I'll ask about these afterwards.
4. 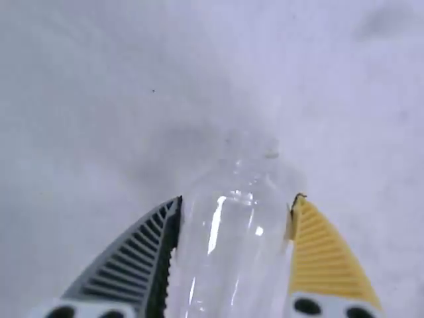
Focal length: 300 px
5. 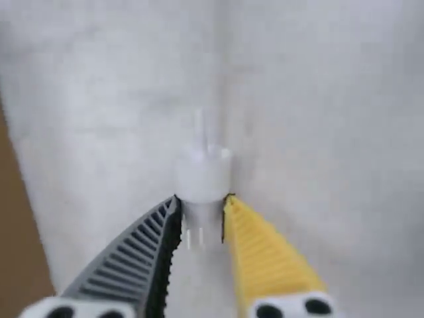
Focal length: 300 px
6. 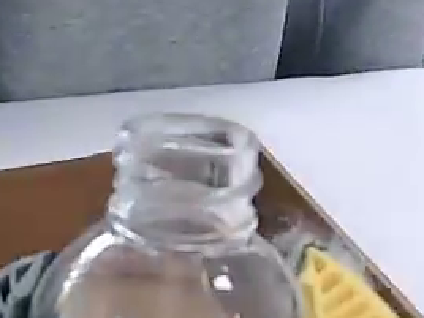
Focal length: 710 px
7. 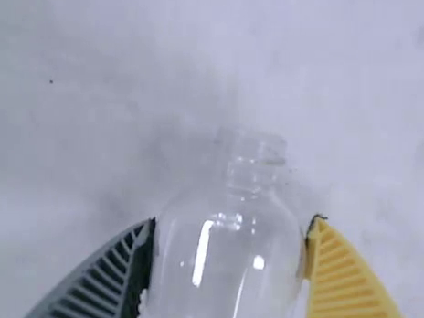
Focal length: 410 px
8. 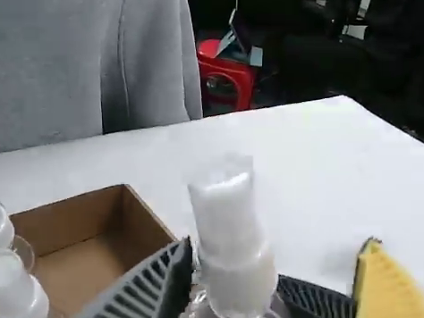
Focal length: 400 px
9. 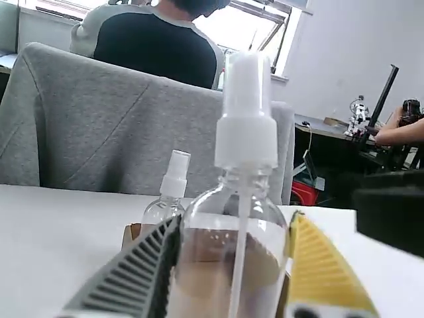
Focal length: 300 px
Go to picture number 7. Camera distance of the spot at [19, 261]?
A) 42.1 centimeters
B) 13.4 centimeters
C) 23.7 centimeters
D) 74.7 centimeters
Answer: B
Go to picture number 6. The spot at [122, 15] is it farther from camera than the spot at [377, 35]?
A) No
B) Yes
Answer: A
